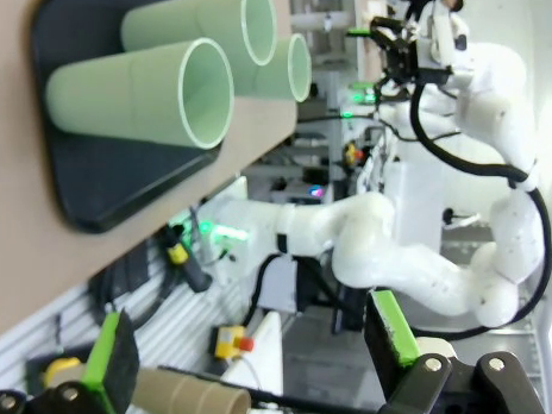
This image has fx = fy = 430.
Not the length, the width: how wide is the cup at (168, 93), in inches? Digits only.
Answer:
2.8
